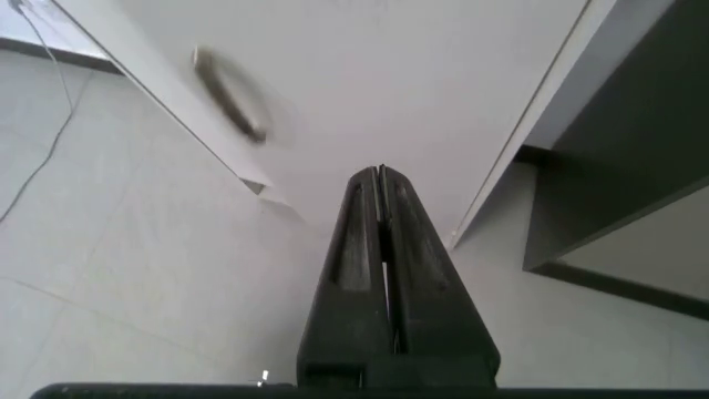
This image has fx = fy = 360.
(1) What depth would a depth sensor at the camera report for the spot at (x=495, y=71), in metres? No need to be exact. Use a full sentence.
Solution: Seen from the camera, the spot at (x=495, y=71) lies at a depth of 0.32 meters.
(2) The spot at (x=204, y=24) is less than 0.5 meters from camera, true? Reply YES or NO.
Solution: YES
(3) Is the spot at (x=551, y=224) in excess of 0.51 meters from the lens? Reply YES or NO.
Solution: YES
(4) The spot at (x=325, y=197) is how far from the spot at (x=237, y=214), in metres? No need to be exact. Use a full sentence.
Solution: Measured point to point, the spot at (x=237, y=214) and the spot at (x=325, y=197) are 0.39 meters apart.
